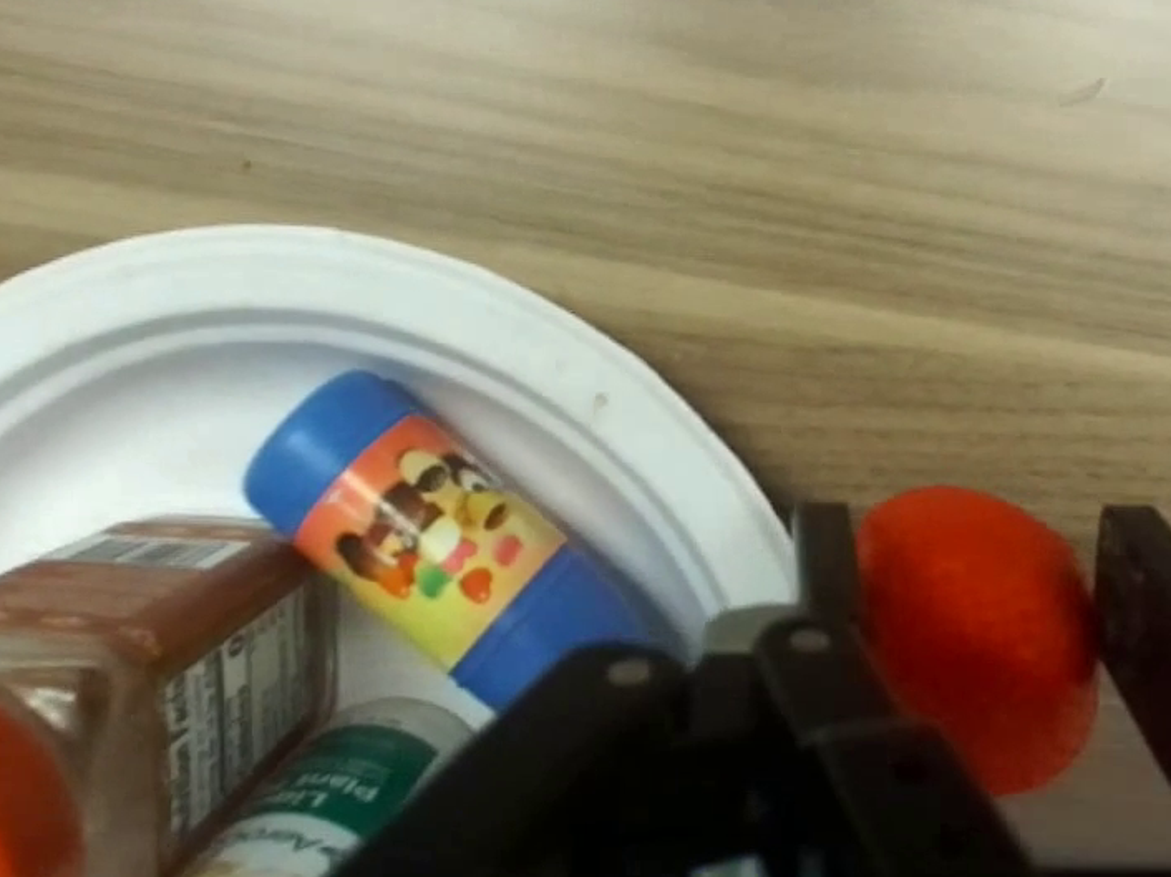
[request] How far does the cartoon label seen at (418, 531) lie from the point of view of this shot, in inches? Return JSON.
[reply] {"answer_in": 8.3}
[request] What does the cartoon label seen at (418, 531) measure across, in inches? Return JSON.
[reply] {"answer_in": 1.4}
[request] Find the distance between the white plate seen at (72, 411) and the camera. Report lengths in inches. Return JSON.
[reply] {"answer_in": 9.2}
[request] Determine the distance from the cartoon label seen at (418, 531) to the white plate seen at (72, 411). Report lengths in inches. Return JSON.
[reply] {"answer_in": 3.1}
